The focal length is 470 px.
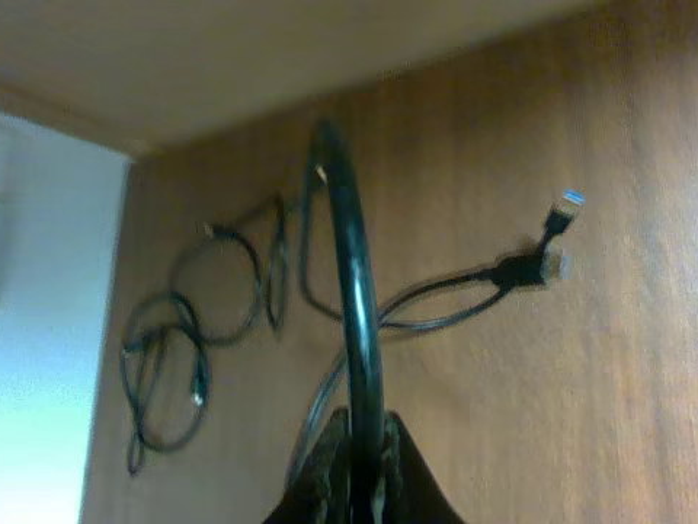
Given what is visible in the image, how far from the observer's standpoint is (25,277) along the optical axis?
60.4cm

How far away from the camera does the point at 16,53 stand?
477mm

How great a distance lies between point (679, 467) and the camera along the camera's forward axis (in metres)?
0.276

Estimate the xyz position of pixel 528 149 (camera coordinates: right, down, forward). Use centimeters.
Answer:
(14.3, -9.0, 36.8)

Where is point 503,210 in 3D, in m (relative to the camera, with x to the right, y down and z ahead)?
(0.124, -0.041, 0.371)

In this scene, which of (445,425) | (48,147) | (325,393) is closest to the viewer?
(445,425)

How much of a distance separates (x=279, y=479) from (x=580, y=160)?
1.265 feet

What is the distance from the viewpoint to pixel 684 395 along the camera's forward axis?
0.921 feet

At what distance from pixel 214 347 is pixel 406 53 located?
369 mm

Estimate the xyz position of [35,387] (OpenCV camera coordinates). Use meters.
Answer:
(-0.389, 0.157, 0.604)

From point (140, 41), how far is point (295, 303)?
0.285 metres

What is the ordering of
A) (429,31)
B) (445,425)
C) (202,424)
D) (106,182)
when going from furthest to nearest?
1. (106,182)
2. (202,424)
3. (429,31)
4. (445,425)

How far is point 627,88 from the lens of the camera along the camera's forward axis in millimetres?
332

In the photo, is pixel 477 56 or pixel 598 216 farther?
pixel 477 56

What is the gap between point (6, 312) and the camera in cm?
58.6

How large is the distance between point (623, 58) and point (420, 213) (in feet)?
0.632

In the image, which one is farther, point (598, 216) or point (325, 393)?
point (325, 393)

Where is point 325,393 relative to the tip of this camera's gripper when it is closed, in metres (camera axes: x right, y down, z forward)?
(-0.026, 0.087, 0.345)

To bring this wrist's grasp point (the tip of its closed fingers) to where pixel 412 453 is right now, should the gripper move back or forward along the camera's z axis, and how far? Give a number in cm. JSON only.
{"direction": "back", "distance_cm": 2.2}

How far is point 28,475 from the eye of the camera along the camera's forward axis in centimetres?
59.1

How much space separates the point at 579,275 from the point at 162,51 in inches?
16.66

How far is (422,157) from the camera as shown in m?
0.424

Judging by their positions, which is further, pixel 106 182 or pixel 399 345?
pixel 106 182

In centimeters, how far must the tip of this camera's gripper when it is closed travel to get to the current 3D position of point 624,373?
27.6

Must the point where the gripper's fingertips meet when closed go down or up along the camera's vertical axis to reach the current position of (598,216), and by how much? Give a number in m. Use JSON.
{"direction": "up", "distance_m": 0.067}

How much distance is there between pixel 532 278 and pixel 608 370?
0.266 ft

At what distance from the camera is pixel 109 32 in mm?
431
